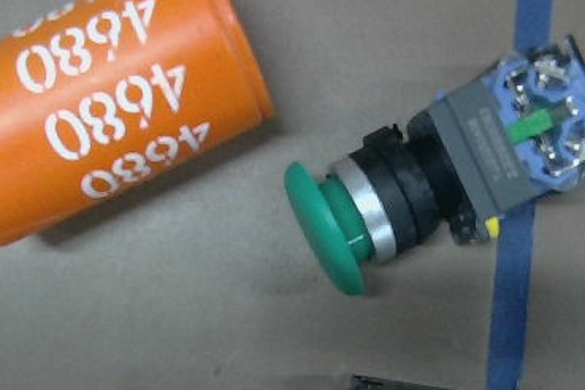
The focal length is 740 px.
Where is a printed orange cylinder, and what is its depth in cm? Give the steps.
Pixel: (135, 78)
Endpoints: (43, 16), (129, 187)
Apparent size = √((129 - 43)² + (187 - 16)²) = 191 px
True size ≈ 4.4 cm
Depth = focal length × true size / apparent size = 740 × 4.4 / 191 = 17.0 cm
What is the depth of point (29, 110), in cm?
16.7
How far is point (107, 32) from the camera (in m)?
0.17
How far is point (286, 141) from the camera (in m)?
0.21
